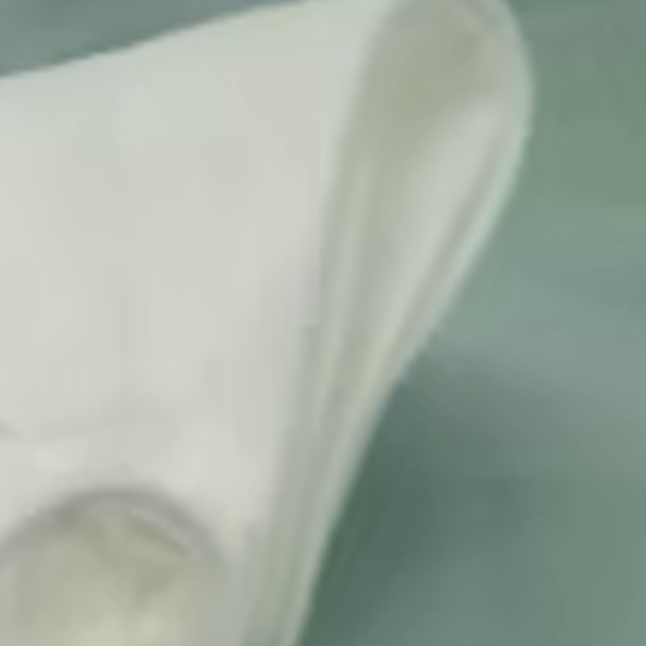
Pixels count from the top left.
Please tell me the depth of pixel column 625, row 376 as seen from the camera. 20.4 cm
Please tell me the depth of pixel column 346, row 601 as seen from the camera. 24.4 cm
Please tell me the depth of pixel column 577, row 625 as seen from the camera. 21.8 cm
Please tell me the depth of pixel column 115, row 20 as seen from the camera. 24.1 cm
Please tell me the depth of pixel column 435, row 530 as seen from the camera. 22.9 cm
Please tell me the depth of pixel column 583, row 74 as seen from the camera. 19.8 cm
